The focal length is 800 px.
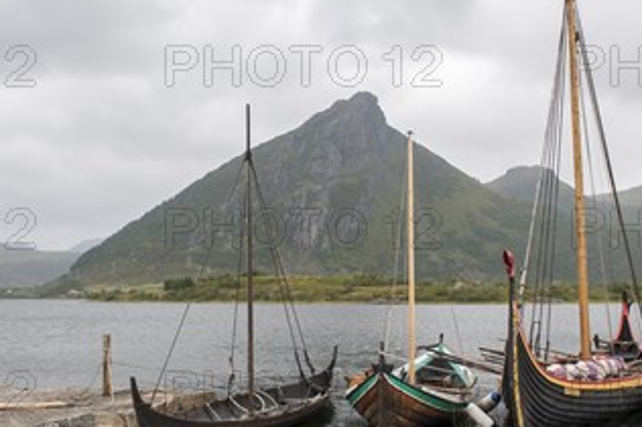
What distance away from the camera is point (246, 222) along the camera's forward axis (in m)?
30.5

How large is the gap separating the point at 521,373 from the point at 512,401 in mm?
1079

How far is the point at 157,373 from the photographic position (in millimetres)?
54515

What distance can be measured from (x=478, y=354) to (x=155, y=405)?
38628mm

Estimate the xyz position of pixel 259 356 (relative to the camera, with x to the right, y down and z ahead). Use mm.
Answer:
(-4949, 11593, 63896)

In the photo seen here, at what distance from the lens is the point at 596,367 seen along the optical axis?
32.3 metres

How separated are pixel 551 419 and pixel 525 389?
251cm

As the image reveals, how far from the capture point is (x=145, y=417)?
25125 mm

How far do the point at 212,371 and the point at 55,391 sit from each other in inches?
919

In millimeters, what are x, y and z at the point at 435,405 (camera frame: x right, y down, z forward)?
(4574, 7657, 31085)

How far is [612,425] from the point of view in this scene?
32588mm

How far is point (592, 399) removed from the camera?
31.3 m

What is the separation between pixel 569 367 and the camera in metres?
32.0

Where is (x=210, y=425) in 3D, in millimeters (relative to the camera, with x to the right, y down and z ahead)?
(-3801, 7336, 27232)

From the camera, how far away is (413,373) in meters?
31.5

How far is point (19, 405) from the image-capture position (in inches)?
1069
